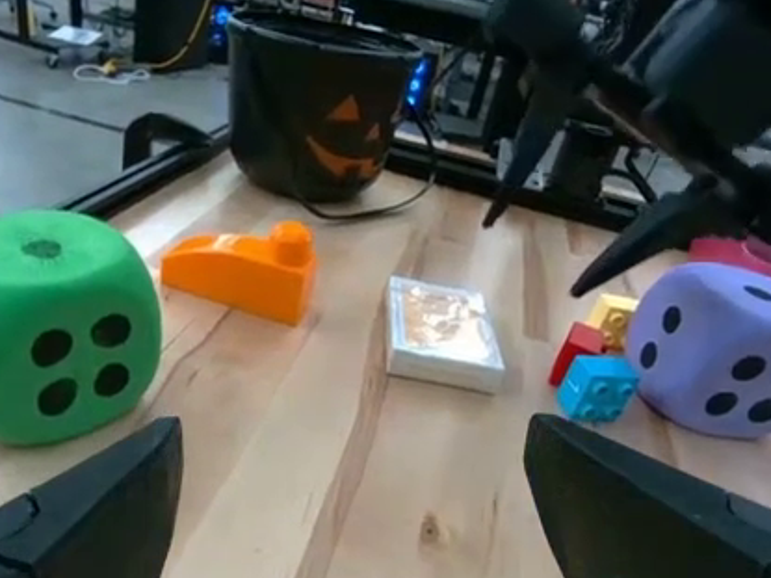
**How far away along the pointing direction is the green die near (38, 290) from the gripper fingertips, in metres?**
0.121

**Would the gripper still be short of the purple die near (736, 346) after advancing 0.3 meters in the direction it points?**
no

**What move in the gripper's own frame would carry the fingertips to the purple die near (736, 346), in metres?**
right: 0.220, then down: 0.060, then forward: 0.203

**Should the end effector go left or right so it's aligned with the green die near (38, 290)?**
left

